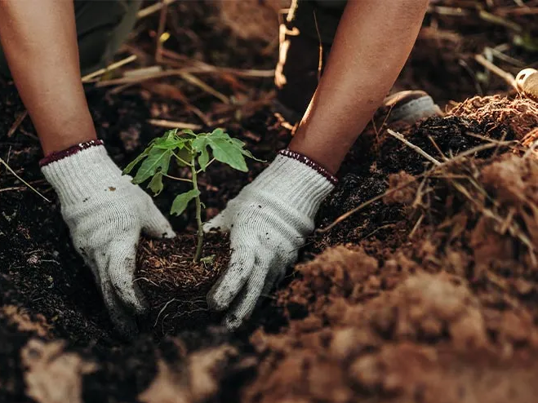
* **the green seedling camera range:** 28 in.
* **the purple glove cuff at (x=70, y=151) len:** 3 in.
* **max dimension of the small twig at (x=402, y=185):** 7 in.
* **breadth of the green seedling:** 5 in.
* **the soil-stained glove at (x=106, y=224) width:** 4 in.
